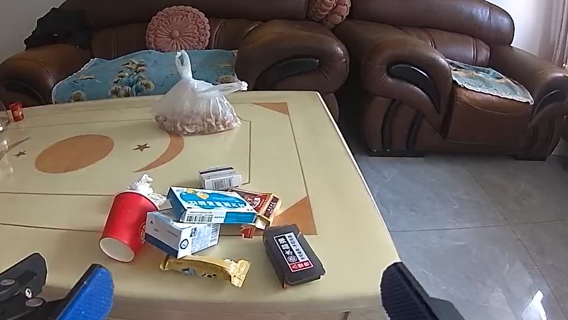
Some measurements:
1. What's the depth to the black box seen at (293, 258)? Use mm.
Roughly 407 mm.
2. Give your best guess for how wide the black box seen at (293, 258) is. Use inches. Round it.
Roughly 2 in.
